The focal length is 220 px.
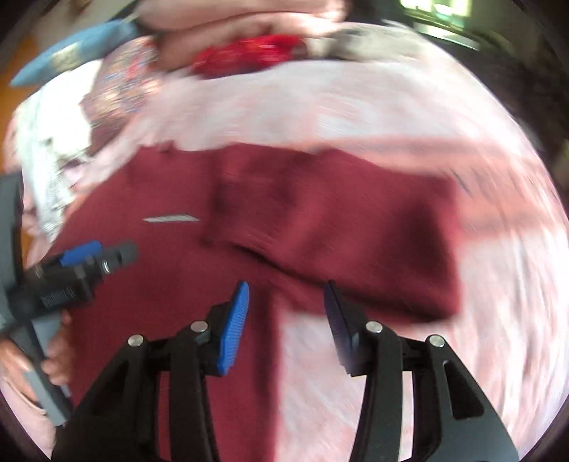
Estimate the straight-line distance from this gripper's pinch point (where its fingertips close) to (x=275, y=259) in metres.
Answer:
0.059

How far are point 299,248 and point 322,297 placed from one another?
0.147ft

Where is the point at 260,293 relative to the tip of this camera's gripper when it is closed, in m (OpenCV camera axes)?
(-0.023, 0.015, 0.050)

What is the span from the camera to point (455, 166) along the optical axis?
200mm

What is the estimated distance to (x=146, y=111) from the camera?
436mm

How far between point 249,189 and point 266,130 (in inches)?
4.14

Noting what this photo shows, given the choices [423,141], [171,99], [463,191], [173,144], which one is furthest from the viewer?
[171,99]

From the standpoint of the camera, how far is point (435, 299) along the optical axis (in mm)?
137

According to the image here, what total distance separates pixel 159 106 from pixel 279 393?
0.620 m

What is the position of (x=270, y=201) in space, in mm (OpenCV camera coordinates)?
(-16, -31, 209)

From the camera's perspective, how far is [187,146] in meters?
0.305

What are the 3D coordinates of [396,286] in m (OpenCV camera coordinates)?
(0.088, 0.043, 0.156)

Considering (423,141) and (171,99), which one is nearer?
(423,141)

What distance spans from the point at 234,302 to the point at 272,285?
8.5cm

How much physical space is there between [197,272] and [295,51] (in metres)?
0.491

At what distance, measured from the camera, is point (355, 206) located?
0.194m

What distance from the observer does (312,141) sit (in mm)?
249

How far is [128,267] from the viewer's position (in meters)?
0.225

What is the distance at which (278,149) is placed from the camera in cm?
24.3

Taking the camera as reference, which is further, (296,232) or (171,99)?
(171,99)

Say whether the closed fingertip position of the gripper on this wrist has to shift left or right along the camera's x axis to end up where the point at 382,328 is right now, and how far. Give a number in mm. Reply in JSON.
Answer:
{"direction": "right", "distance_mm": 36}

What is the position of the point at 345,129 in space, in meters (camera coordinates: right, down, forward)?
(0.075, -0.131, 0.249)

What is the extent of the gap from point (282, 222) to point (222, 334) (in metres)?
0.130

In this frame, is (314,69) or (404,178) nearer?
(404,178)

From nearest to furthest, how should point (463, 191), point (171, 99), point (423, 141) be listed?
point (463, 191) → point (423, 141) → point (171, 99)

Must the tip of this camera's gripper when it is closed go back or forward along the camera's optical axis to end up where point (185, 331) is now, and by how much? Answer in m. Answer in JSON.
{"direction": "back", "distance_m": 0.057}

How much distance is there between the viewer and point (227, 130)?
296 mm
